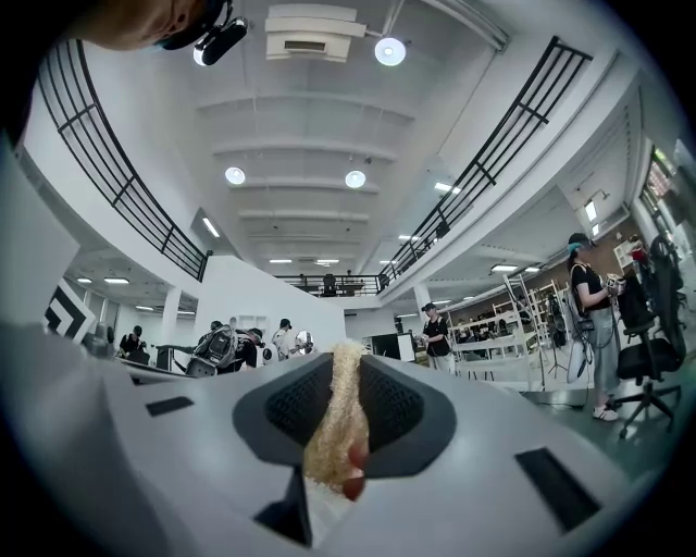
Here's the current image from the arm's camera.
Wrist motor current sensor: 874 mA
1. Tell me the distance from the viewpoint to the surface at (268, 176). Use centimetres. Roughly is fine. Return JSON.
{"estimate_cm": 417}
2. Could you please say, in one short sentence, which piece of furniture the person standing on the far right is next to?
The person on the far right is standing next to a black office chair.
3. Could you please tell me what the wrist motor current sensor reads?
The wrist motor current sensor reads 874 mA.
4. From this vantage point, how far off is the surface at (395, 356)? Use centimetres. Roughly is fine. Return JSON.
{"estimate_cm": 179}
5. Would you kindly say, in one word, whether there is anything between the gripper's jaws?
Yes
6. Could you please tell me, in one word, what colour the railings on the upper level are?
Black
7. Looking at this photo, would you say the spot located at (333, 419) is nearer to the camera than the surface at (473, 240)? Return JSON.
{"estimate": true}
